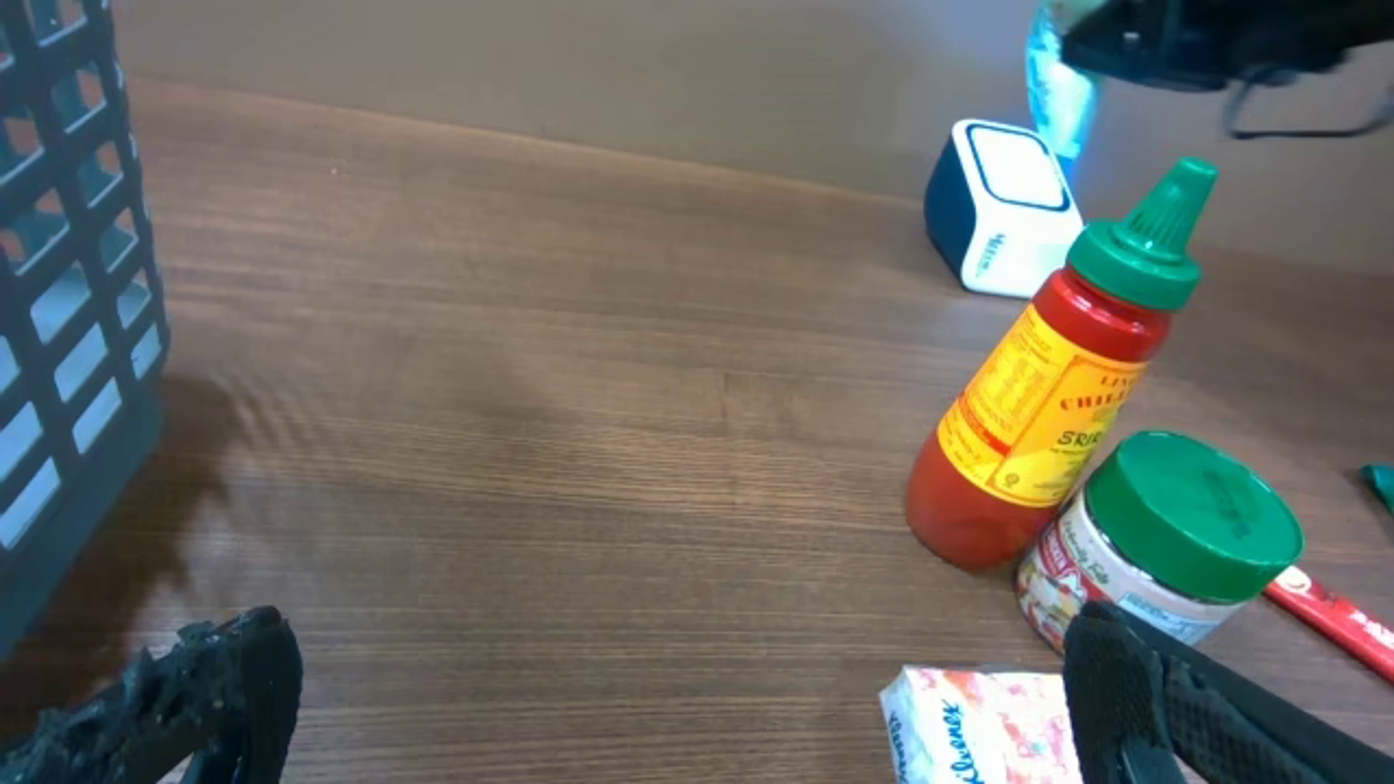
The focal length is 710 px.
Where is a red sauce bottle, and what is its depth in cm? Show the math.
Location: (1013, 443)
Endpoints: (938, 555), (1201, 161)
Size in the image = √((1201 − 938)² + (555 − 161)²) = 474 px
Real size ≈ 18.1 cm
Distance = focal length × real size / size in the image = 710 × 18.1 / 474 = 27.1 cm
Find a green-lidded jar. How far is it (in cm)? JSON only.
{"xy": [1168, 543], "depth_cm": 24.2}
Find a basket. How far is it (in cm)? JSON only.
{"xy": [83, 329], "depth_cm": 21.5}
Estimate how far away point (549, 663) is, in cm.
25.1
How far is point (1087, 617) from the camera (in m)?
0.090
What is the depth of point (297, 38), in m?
0.520
